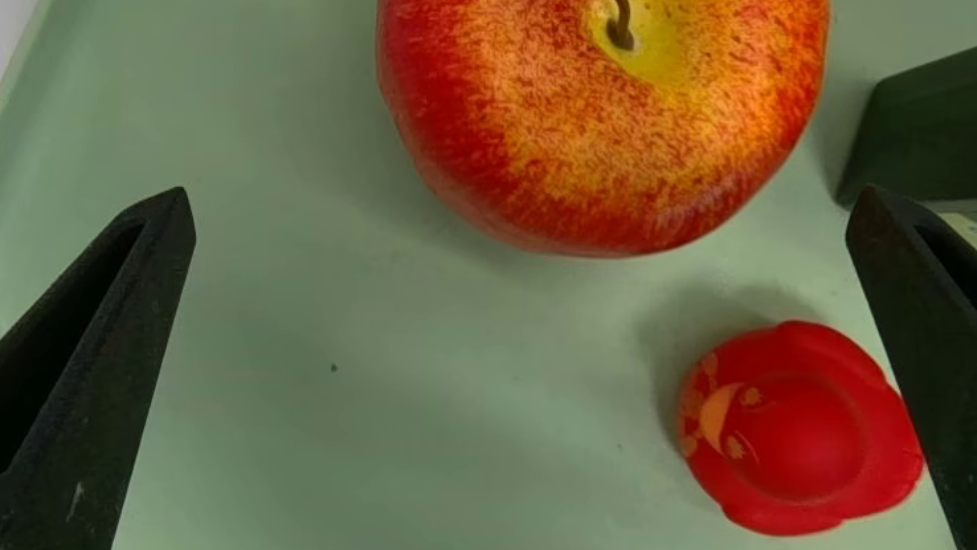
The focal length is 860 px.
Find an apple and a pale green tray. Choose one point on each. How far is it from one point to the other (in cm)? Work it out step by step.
Apple: pixel (604, 12), depth ≈ 13.6 cm
Pale green tray: pixel (421, 533), depth ≈ 19.6 cm
Difference across the image ≈ 10.7 cm
Depth difference = 19.6 - 13.6 = 6.0 cm
Total distance = sqrt(difference across the image^2 + depth difference^2) = sqrt(10.7^2 + 6.0^2) = 12.3 cm
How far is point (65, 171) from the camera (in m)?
0.192
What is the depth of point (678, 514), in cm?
20.0
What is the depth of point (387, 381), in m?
0.196
